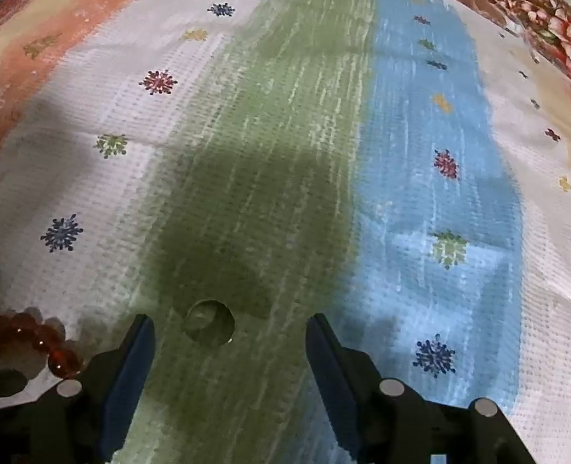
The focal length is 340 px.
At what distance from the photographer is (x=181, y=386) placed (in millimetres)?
120

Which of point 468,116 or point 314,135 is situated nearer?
point 314,135

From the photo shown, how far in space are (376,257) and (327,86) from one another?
0.121m

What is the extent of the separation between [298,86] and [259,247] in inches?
4.62

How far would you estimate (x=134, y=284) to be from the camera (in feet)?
0.441

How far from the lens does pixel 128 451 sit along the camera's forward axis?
4.08 inches

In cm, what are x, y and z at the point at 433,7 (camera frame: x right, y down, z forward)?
(20.1, -28.2, 33.2)

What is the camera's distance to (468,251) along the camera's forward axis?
16.6cm

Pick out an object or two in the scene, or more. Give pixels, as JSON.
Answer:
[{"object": "small greenish ring", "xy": [211, 322]}]

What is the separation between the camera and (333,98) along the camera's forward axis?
207 mm

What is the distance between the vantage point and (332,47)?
0.238m

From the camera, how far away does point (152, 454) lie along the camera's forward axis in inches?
4.15

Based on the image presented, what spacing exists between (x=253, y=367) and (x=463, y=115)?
0.231 meters

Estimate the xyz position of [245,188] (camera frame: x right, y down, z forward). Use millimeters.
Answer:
(-19, -22, 165)

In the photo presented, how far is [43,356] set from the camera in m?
0.111

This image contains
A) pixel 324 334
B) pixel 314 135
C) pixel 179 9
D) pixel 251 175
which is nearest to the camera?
pixel 324 334

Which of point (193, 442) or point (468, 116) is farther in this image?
point (468, 116)
